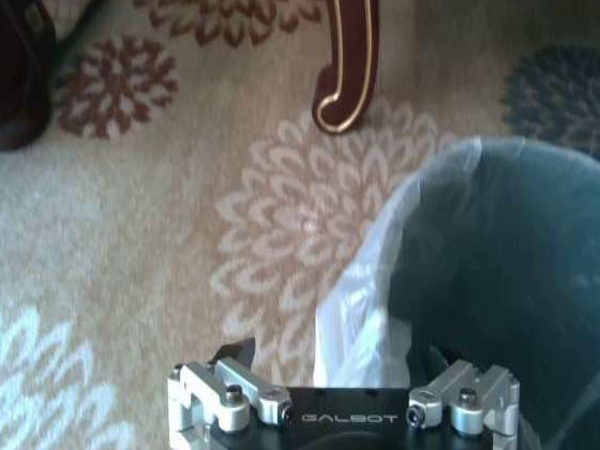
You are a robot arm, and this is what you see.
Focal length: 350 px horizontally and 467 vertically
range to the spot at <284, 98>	66.5 cm.
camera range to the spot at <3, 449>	42.0 cm.
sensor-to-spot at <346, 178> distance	57.8 cm.
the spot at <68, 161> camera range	61.2 cm.
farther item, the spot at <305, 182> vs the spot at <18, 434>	The spot at <305, 182>.
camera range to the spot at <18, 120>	57.5 cm.
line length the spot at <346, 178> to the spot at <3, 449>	51.5 cm.
